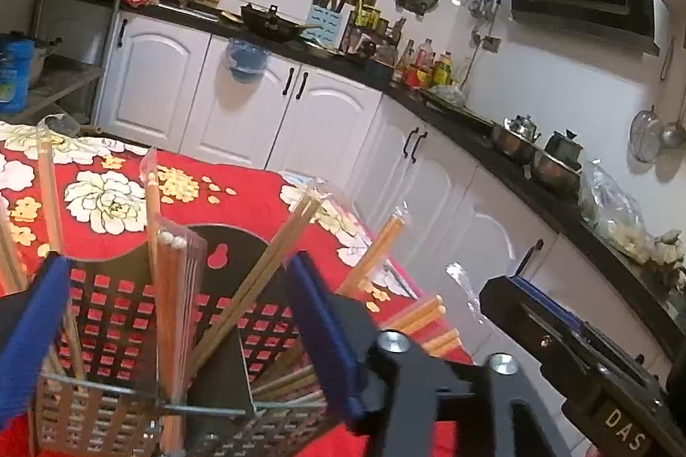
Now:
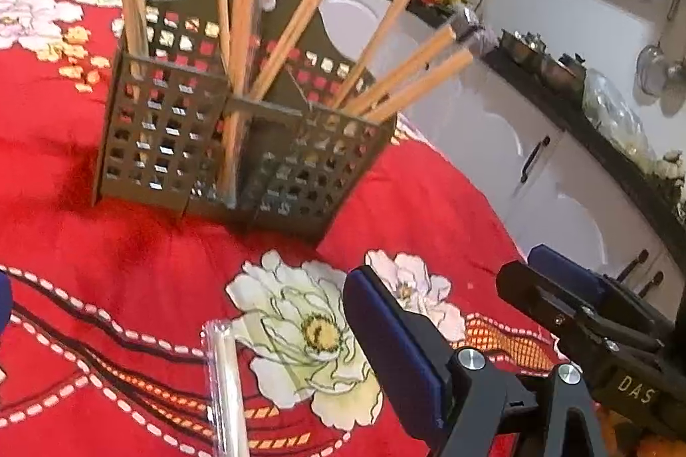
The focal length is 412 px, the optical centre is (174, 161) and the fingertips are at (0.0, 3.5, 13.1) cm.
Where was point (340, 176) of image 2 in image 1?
[293, 438]
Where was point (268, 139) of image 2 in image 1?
[209, 423]
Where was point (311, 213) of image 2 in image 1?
out of view
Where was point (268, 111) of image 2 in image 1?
[206, 412]
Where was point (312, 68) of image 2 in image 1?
[271, 317]
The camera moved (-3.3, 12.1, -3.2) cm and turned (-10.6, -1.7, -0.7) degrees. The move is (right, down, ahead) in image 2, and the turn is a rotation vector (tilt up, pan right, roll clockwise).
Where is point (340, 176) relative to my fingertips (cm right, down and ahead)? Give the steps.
Match in image 1: (293, 438)
Lens distortion: too large to triangulate
Depth by eye ≈ 25.9 cm
Right of the camera ≈ 11.1 cm
Down from the camera ≈ 1.0 cm
Offset = (right, down, depth) - fingertips = (11.1, 1.0, 25.9) - (0.0, 3.5, 13.1) = (11.1, -2.5, 12.8) cm
Would closing now pinch that exact spot? no
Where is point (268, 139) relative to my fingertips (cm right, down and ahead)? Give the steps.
Match in image 1: (209, 423)
Lens distortion: too large to triangulate
Depth by eye ≈ 24.6 cm
Right of the camera ≈ 5.8 cm
Down from the camera ≈ -1.3 cm
Offset = (right, down, depth) - fingertips = (5.8, -1.3, 24.6) - (0.0, 3.5, 13.1) = (5.8, -4.8, 11.5) cm
Would closing now pinch that exact spot? no
